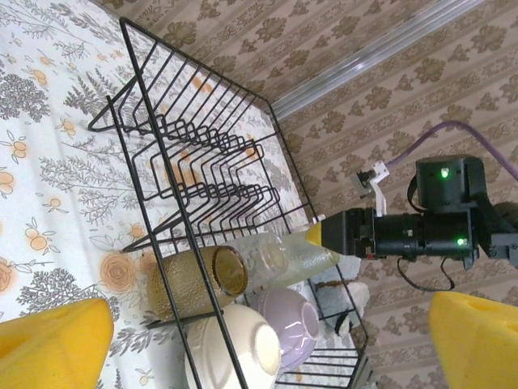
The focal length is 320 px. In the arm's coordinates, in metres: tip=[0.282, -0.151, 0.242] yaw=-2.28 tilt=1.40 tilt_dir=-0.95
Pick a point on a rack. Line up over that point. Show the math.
Rack: pixel (193, 162)
Spot straight below the gripper: left of the image
Gap right in the image ≈ 0.110 m
Gap up in the image ≈ 0.359 m
Image right, in the arm's axes = (cos(yaw), sin(yaw)) = (cos(-2.28), sin(-2.28)) = (-0.651, -0.759)
Image up, in the arm's axes = (-sin(yaw), cos(yaw)) = (0.759, -0.651)
Move = gap right × image right + gap up × image up = 0.110 × (-0.651, -0.759) + 0.359 × (0.759, -0.651) = (0.201, -0.317) m
Goal = tip + move = (0.282, -0.151) + (0.201, -0.317) = (0.483, -0.468) m
Length of the move = √(0.201² + (-0.317)²) = 0.375 m
Lined up before the move (within 0.02 m)? 0.375 ≥ 0.02, so no
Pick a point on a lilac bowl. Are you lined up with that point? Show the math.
Lilac bowl: pixel (286, 311)
Spot straight below the gripper: left of the image
Gap right in the image ≈ 0.262 m
Gap up in the image ≈ 0.151 m
Image right, in the arm's axes = (cos(yaw), sin(yaw)) = (cos(-2.28), sin(-2.28)) = (-0.651, -0.759)
Image up, in the arm's axes = (-sin(yaw), cos(yaw)) = (0.759, -0.651)
Move = gap right × image right + gap up × image up = 0.262 × (-0.651, -0.759) + 0.151 × (0.759, -0.651) = (-0.056, -0.297) m
Goal = tip + move = (0.282, -0.151) + (-0.056, -0.297) = (0.226, -0.448) m
Length of the move = √((-0.056)² + (-0.297)²) = 0.302 m
Lined up (within 0.02 m)? 0.302 ≥ 0.02, so no
